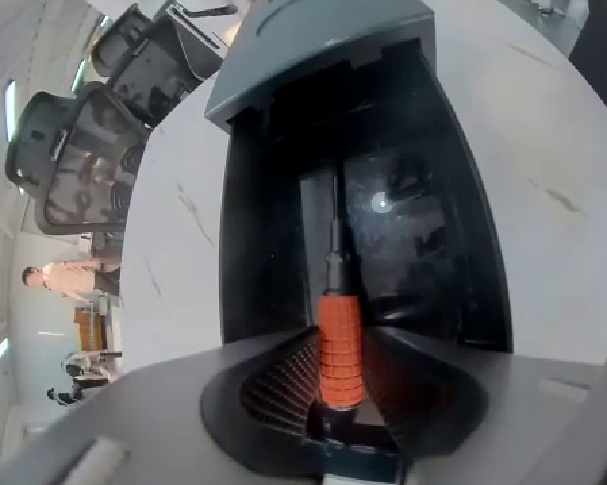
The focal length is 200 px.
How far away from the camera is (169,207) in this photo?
29.1 centimetres

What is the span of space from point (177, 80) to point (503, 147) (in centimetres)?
143.1

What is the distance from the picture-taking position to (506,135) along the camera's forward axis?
0.10 metres

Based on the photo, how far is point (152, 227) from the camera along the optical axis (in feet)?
1.03

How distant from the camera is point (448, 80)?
0.12 m

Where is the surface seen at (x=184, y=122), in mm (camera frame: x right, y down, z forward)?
(-236, -223, 338)

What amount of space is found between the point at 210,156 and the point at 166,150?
0.17 meters

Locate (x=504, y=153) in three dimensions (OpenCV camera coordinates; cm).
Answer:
(15.0, -6.8, 10.0)

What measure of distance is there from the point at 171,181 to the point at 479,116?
0.41m

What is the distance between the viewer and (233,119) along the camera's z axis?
13.4 centimetres

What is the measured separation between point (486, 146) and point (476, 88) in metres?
0.07

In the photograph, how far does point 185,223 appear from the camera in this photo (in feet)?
0.85

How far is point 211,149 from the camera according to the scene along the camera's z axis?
0.865 feet

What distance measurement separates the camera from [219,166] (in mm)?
247

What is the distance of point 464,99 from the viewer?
0.386 ft

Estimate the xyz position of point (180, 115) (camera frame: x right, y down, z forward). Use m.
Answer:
(-0.265, -0.255, 0.360)

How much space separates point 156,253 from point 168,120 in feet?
1.04
